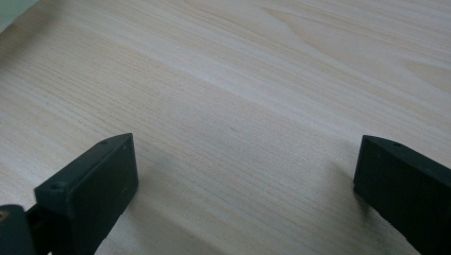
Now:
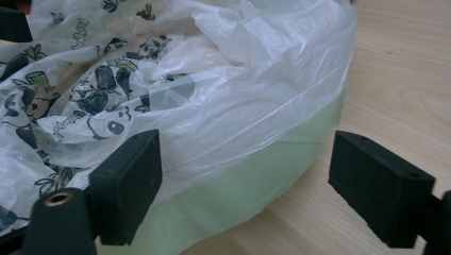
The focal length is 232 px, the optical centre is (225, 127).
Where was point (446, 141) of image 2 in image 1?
[174, 13]
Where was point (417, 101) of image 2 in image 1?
out of view
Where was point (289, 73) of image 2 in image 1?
out of view
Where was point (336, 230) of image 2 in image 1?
[33, 101]
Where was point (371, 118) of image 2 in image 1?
[117, 0]
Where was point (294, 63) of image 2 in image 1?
out of view
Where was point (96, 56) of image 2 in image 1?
out of view
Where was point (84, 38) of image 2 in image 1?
out of view
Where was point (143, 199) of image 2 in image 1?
on the gripper
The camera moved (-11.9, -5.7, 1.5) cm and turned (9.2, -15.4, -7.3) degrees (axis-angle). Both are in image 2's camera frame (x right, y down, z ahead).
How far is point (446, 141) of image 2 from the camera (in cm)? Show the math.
In image 1: (174, 13)
Lens distortion: small
With the camera's turn undone = (174, 13) rotated by (-9.2, 15.4, 7.3) degrees = (250, 56)
Parallax in x = 250 - 446 = -196 px
Pixels from centre = 250 - 225 = 25 px
Depth = (focal length * move right - pixels from centre * move ahead) / parallax = (232 * (-11.9) - 25 * 1.5) / (-196) = (-2760.8 - 37.5) / (-196) = -2798.3 / (-196) = 14.3 cm
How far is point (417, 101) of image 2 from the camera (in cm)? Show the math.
In image 1: out of view, so can't triangulate
Depth by eye ≈ 16.2 cm
